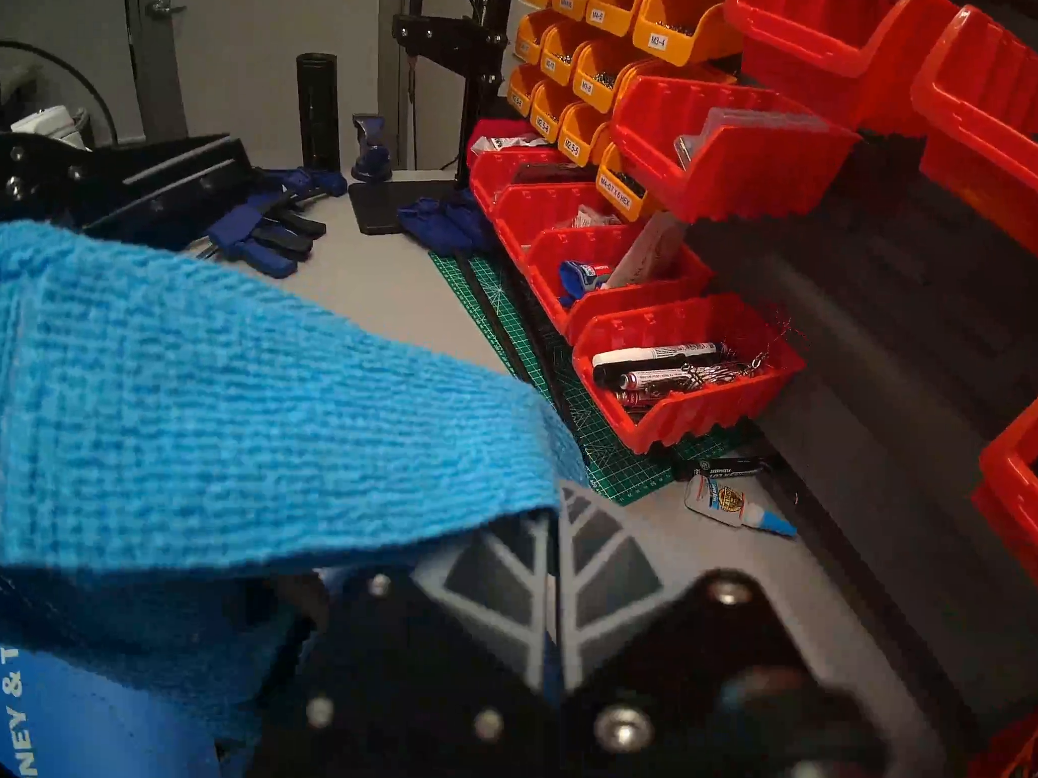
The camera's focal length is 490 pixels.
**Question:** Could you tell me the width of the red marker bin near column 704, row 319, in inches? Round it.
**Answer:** 4 in

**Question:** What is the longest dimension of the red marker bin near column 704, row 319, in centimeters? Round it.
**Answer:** 17 cm

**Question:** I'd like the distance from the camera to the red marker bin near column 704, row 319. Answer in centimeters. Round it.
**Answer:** 44 cm

